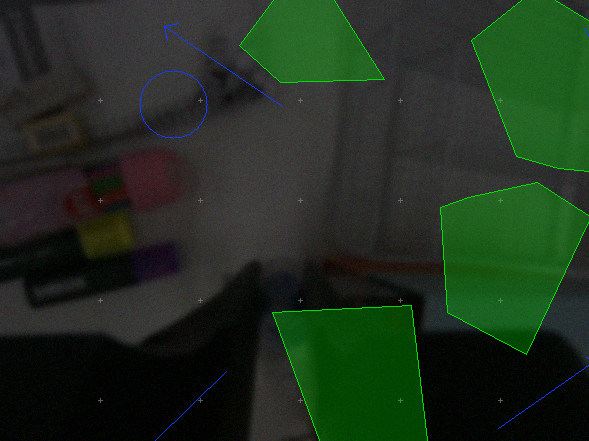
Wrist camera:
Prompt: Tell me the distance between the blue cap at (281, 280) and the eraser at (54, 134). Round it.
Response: 20 cm.

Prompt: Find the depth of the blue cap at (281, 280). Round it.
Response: 13 cm.

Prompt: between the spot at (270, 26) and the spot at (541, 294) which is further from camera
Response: The spot at (270, 26).

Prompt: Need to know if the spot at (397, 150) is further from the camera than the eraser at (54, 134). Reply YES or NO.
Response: YES.

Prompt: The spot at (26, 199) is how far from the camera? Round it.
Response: 22 cm.

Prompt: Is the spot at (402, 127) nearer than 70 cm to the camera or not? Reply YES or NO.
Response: YES.

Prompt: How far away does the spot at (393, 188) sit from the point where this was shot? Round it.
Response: 36 cm.

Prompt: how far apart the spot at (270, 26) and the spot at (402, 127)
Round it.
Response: 16 cm.

